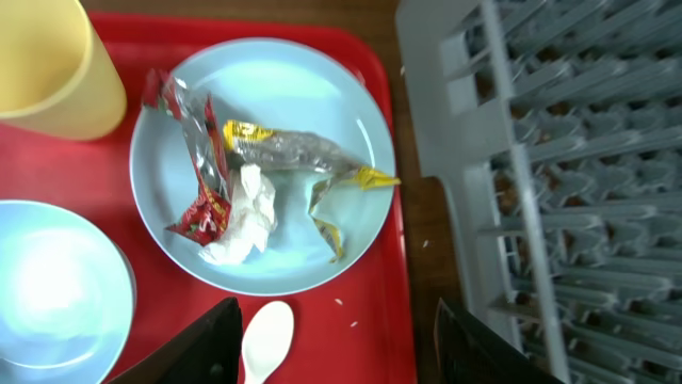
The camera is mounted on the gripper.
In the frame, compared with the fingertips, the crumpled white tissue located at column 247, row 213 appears higher.
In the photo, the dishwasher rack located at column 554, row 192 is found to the right of the gripper.
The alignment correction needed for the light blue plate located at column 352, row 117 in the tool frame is 0.3 inches to the right and 0.2 inches up.
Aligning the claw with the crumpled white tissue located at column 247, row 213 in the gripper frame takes 2.3 inches to the left and 1.4 inches down.
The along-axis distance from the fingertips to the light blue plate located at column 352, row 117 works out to 8.1 inches.
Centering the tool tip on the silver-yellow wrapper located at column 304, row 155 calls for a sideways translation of 0.9 inches to the left.
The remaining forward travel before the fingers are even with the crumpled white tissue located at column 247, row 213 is 4.7 inches.
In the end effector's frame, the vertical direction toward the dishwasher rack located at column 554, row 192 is down.
